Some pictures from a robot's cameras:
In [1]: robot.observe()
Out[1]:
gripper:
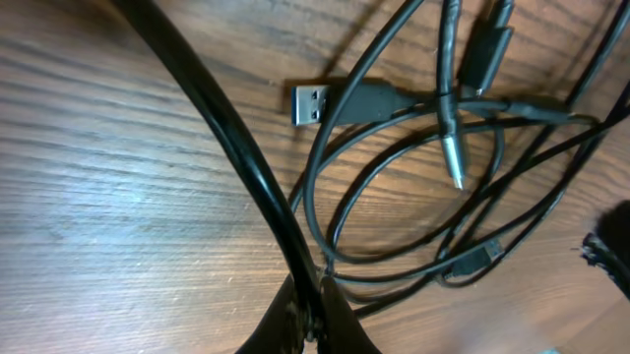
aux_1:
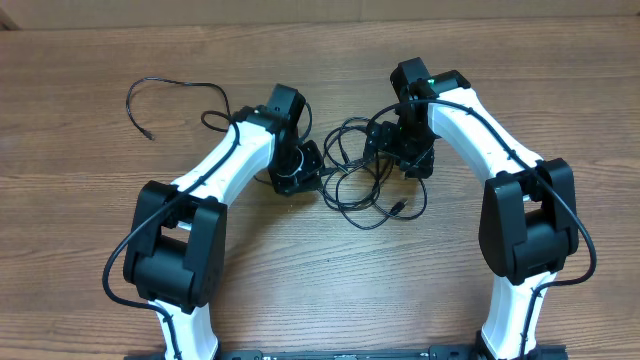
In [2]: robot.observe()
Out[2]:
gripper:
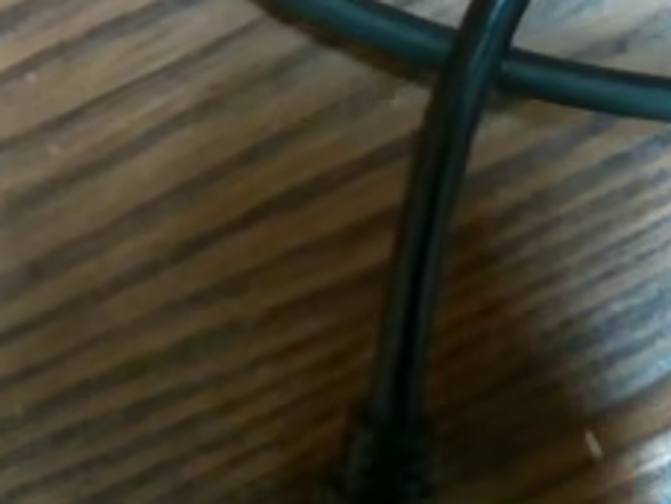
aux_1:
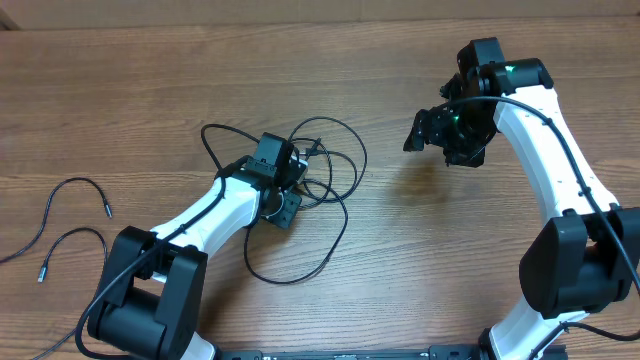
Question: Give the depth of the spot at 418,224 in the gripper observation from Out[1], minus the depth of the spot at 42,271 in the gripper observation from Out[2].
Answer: 8.2 cm

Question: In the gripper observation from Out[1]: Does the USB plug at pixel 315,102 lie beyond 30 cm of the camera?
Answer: nope

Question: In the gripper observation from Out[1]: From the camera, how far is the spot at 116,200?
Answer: 10.4 cm

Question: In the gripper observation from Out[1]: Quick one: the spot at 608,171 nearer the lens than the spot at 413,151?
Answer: nope

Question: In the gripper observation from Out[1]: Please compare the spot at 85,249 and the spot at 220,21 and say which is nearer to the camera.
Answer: the spot at 220,21

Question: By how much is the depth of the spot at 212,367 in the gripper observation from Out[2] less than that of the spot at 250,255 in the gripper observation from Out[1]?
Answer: 4.4 cm

